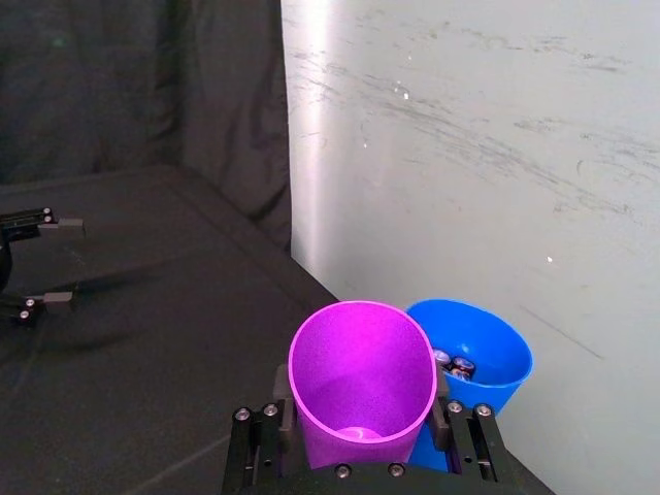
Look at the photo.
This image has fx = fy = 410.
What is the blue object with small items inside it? A blue cup.
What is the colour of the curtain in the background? The curtain in the background is black.
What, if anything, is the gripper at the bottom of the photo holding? The gripper is holding an empty purple cup.
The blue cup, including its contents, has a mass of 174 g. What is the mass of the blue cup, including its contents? 174 g
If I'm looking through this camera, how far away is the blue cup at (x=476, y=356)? The depth is 8.8 in.
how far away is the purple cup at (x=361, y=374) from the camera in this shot Close to 7.0 in.
